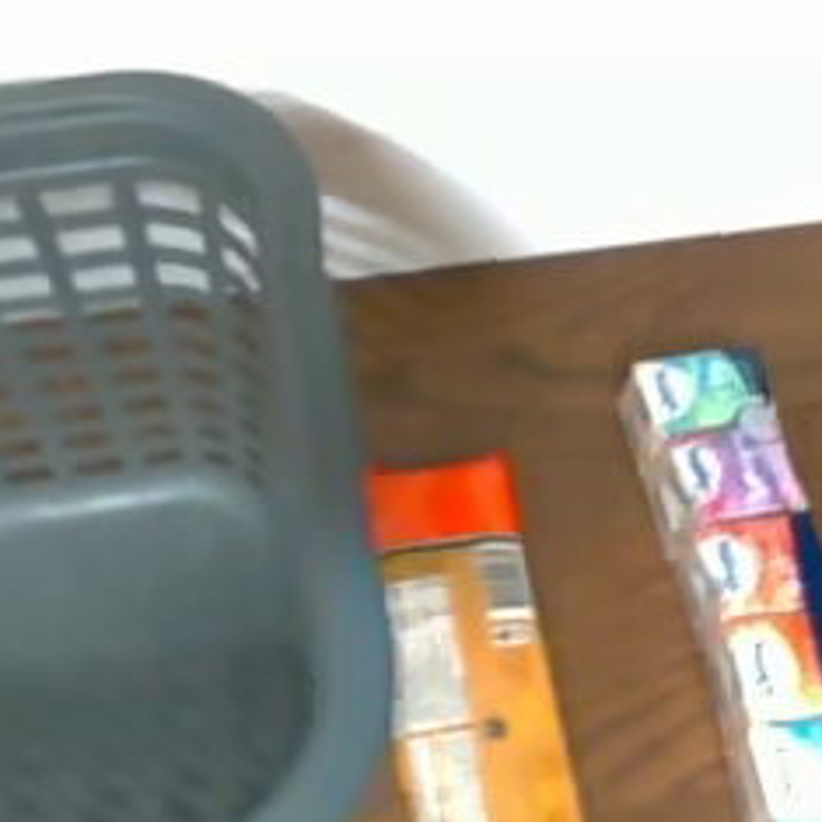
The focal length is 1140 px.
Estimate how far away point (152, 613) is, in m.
0.58
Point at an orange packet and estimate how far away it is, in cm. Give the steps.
Pixel: (494, 750)
Endpoints: (402, 775), (568, 751)
Apparent size = sqrt((568 - 402)^2 + (775 - 751)^2) = 168 px
True size ≈ 8.2 cm
Depth = focal length * true size / apparent size = 1140 * 8.2 / 168 = 55.6 cm
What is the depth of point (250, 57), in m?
0.56
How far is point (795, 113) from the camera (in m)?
0.67
